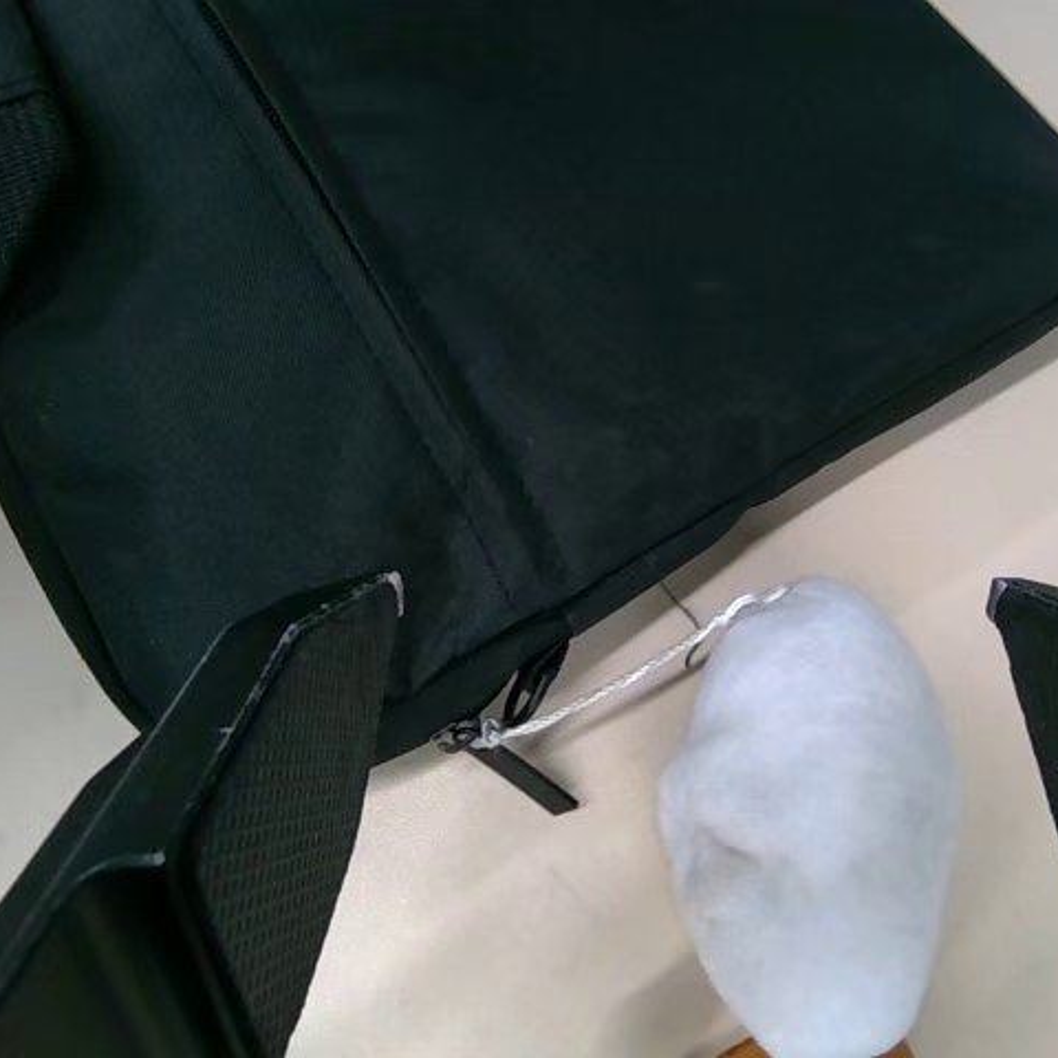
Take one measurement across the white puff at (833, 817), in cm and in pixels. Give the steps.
Real size: about 5.8 cm
Edge pixels: (657, 817), (957, 817)
Apparent size = 957 - 657 = 300 px
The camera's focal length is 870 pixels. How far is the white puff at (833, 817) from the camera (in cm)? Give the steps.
Distance = focal length * real size / apparent size = 870 * 5.8 / 300 = 16.8 cm
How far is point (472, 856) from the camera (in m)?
0.18
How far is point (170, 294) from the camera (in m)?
0.19
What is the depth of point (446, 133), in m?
0.21
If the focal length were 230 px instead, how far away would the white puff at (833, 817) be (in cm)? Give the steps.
Distance = focal length * real size / apparent size = 230 * 5.8 / 300 = 4.4 cm
